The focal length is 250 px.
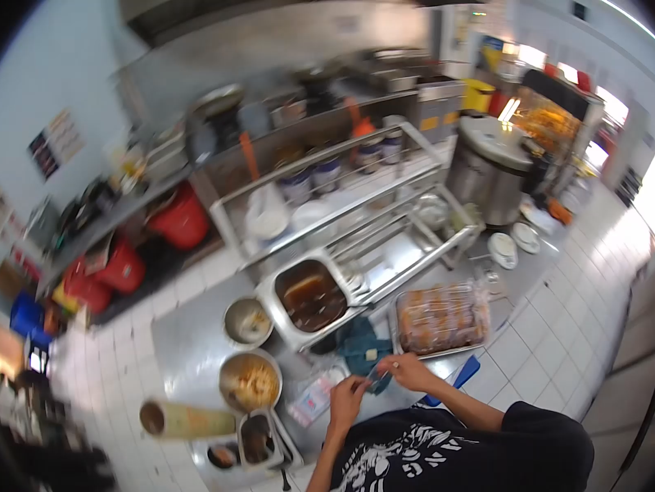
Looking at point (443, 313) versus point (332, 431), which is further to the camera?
point (443, 313)

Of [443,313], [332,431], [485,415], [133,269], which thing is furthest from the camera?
[133,269]

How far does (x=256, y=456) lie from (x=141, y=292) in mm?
1997

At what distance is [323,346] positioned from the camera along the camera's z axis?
655mm

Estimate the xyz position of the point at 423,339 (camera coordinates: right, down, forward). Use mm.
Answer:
(257, 252, 609)

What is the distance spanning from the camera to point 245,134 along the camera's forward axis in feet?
4.825

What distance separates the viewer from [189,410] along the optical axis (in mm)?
409

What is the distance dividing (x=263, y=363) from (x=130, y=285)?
5.825ft

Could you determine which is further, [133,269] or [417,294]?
[133,269]

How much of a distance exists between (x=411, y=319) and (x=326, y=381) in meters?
0.286

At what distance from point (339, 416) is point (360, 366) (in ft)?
0.665

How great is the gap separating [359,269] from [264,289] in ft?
1.322

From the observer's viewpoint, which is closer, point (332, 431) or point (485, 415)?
point (485, 415)

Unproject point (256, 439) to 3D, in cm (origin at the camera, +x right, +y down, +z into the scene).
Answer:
(-18.7, 48.9, 47.9)

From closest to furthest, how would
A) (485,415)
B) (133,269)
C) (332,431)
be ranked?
(485,415)
(332,431)
(133,269)

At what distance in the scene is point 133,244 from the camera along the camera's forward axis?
1538mm

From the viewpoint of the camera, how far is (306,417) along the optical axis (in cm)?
56.2

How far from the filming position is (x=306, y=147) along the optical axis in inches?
79.50

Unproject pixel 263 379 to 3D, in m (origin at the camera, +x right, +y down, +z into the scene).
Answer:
(-0.194, 0.398, 0.657)

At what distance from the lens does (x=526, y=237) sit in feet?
2.664

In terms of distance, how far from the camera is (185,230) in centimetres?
175.0

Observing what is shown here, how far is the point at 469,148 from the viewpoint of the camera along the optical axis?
0.771 m

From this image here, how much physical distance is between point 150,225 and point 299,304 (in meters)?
1.601
